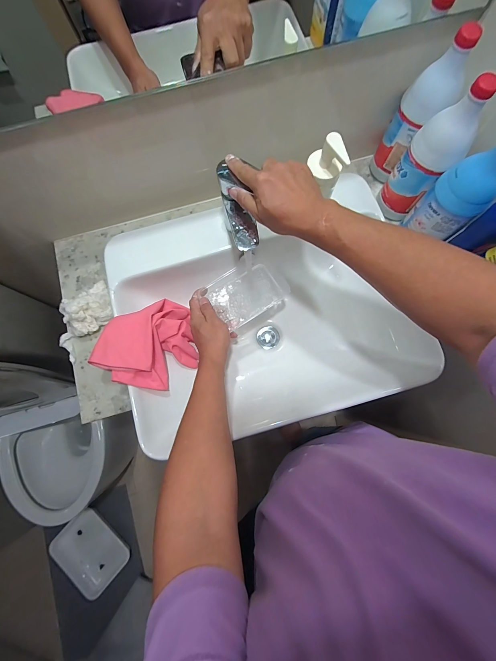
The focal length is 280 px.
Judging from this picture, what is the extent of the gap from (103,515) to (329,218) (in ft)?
4.742

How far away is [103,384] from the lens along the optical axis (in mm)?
535

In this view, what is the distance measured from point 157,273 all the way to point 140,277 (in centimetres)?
3.5

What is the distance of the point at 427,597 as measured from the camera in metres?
0.182

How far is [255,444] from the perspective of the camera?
1277 millimetres

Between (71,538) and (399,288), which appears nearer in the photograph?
(399,288)

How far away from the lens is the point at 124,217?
636 millimetres

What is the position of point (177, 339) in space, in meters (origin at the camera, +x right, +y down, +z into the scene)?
(-0.141, 0.017, 0.547)

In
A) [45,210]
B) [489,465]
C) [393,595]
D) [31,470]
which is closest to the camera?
[393,595]

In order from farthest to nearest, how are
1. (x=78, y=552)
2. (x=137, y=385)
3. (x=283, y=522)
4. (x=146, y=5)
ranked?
1. (x=78, y=552)
2. (x=146, y=5)
3. (x=137, y=385)
4. (x=283, y=522)

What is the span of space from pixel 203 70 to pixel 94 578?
1.681m

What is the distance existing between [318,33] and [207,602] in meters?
1.059

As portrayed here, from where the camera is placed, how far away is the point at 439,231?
1.569 feet

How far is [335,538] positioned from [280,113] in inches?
28.05

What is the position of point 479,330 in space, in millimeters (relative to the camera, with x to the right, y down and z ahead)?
(234, 0, 279)

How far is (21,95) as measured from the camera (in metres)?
1.363

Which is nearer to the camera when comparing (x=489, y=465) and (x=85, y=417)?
(x=489, y=465)

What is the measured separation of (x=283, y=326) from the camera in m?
0.644

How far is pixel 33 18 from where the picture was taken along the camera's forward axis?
4.101 feet

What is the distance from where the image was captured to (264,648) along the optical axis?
182mm

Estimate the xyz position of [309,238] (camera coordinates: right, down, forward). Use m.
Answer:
(0.083, -0.124, 0.372)

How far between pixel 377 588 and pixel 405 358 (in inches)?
16.33
